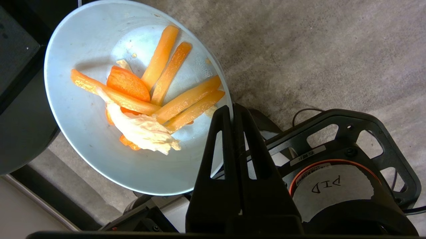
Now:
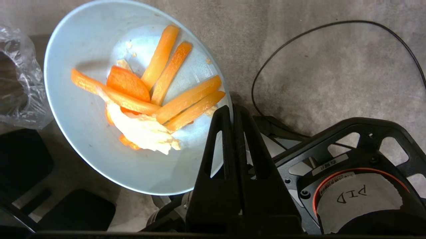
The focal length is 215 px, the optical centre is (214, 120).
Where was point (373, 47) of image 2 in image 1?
[403, 62]
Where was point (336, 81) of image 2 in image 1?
[358, 86]
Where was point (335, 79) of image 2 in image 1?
[358, 84]
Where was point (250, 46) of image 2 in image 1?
[290, 28]
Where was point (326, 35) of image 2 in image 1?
[366, 37]
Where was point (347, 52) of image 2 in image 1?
[378, 61]
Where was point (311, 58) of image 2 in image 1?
[343, 57]
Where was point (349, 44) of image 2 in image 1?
[383, 53]
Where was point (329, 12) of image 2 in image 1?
[377, 15]
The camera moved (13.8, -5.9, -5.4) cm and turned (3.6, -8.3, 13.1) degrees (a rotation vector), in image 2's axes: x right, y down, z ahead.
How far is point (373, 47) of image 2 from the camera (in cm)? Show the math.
Match in image 1: (403, 62)
Lens distortion: small
Without the rotation = (403, 62) rotated by (-3.6, 8.3, -13.1) degrees = (441, 19)
Shift in x = 441 - 373 = 68 px
Pixels from centre = 441 - 214 = 227 px
Depth = (focal length · move right - pixels from centre · move ahead) / shift = (215 · 13.8 - 227 · (-5.4)) / 68 = (2967 - (-1225.8)) / 68 = 4192.8 / 68 = 61.7 cm
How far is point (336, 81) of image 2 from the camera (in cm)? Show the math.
Match in image 1: (358, 86)
Lens distortion: small
Without the rotation = (358, 86) rotated by (-3.6, 8.3, -13.1) degrees = (394, 58)
Shift in x = 394 - 336 = 58 px
Pixels from centre = 394 - 214 = 180 px
Depth = (focal length · move right - pixels from centre · move ahead) / shift = (215 · 13.8 - 180 · (-5.4)) / 58 = (2967 - (-972)) / 58 = 3939 / 58 = 67.9 cm
